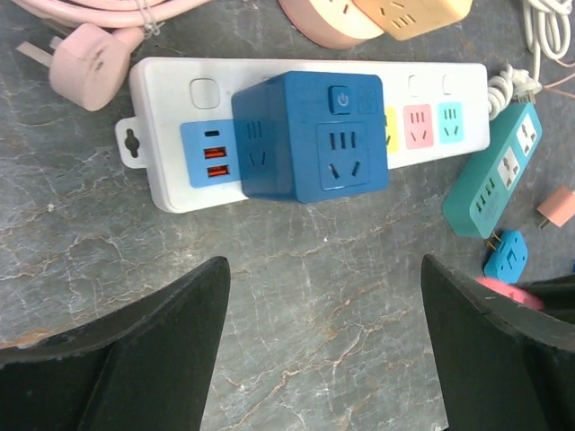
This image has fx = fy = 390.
The spot at <92, 147> and the spot at <233, 344> differ in depth, and the closer of them is the spot at <92, 147>.
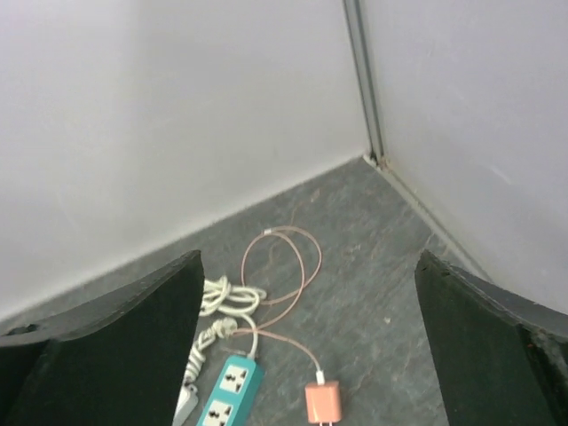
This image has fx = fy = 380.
The spot at <248, 398> and the spot at <520, 308> differ in depth, and the closer of them is the spot at <520, 308>.
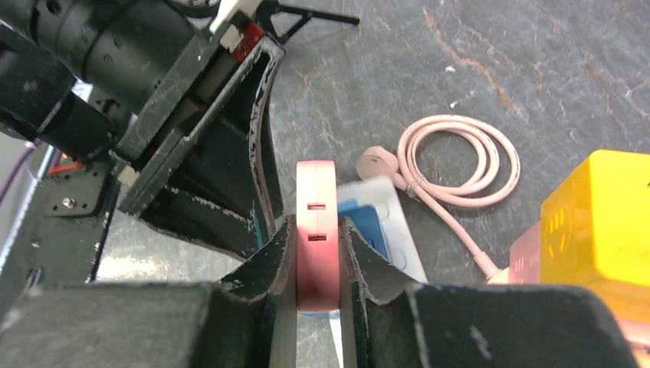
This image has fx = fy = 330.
The spot at <463, 260> and the spot at <559, 32> differ in depth, and the closer of them is the spot at <463, 260>.
